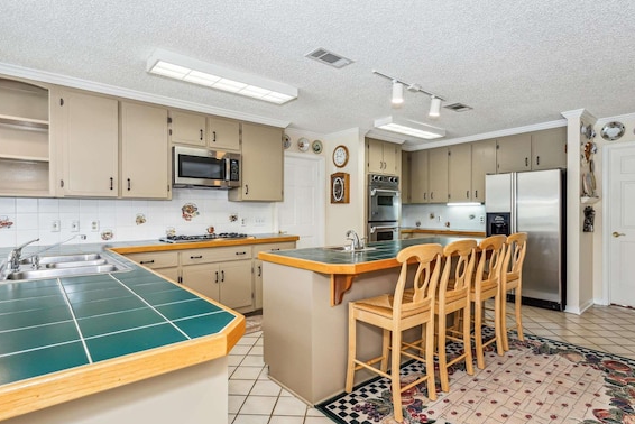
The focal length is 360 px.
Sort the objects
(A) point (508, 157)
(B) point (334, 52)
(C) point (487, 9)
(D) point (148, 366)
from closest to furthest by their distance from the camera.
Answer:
(D) point (148, 366), (C) point (487, 9), (B) point (334, 52), (A) point (508, 157)

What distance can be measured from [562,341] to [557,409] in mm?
1328

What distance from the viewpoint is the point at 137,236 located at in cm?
400

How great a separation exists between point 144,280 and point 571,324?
403 centimetres

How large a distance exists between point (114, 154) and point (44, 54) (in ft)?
3.23

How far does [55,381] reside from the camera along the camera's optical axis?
72cm

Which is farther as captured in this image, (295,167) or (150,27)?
(295,167)

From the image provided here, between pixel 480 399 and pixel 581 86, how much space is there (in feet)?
9.52

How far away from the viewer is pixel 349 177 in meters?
5.22

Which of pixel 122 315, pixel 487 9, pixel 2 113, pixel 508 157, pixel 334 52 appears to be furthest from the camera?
pixel 508 157

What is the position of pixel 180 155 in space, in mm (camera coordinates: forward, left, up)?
(3903, 1443, 598)

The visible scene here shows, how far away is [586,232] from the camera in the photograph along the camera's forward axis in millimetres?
4271

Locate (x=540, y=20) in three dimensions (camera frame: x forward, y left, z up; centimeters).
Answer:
(215, -135, 116)

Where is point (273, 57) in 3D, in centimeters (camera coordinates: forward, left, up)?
(275, 33, 116)

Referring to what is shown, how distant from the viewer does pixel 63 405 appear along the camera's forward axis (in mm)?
828

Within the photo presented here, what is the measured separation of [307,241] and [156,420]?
441 cm

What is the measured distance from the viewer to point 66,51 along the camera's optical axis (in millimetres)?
2740

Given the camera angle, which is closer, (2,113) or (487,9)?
(487,9)

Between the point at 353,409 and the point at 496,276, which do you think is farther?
the point at 496,276

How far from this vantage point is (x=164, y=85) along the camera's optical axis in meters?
3.46

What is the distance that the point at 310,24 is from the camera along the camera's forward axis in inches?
88.4

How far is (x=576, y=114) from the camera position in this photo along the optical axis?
13.2ft

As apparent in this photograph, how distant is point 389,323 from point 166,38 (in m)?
2.34
